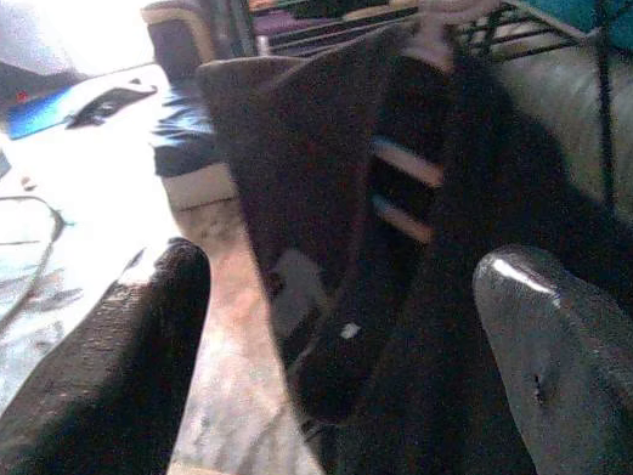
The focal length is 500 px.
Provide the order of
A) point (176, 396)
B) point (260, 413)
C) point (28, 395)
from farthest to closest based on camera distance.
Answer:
point (260, 413), point (176, 396), point (28, 395)

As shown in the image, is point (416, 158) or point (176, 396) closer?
point (176, 396)

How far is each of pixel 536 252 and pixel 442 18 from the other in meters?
0.12

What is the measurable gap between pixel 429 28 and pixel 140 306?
15.6 cm

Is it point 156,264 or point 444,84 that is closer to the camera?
point 156,264

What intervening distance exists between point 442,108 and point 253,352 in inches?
34.01

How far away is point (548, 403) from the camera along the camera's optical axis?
7.4 cm

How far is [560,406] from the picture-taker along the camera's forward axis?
7.0 centimetres

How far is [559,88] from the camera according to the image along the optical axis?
0.91 m

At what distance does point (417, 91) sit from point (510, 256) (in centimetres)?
12.2

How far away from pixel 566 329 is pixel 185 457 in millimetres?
905

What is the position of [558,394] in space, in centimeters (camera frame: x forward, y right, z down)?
(7.1, 3.5, 2.3)

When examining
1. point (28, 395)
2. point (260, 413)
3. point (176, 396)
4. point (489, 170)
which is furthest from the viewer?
point (260, 413)

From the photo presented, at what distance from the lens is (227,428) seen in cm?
87.7

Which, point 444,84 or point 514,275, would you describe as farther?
point 444,84

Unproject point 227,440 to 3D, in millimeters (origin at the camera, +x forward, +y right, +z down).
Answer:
(861, -157, 359)

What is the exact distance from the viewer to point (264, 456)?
32.82 inches

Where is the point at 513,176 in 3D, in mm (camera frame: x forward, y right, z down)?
(172, 69, -21)

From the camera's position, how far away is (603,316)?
0.225 feet

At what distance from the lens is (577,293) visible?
0.241 ft

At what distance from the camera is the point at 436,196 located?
0.20m

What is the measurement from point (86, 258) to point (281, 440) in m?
0.76

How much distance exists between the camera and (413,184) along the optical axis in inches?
8.42
